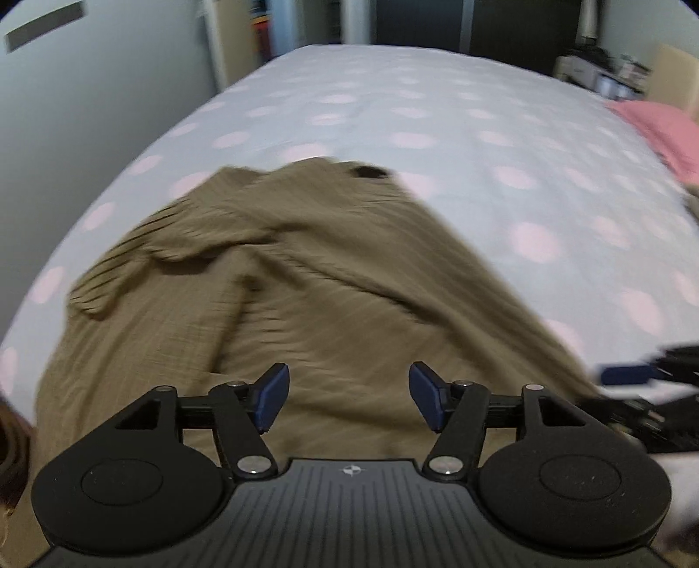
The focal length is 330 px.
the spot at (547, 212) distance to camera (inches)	15.6
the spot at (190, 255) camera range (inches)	11.1
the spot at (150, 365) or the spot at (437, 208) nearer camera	spot at (150, 365)
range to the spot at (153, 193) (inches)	16.8
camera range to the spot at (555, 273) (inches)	12.8
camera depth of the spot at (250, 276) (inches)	10.7
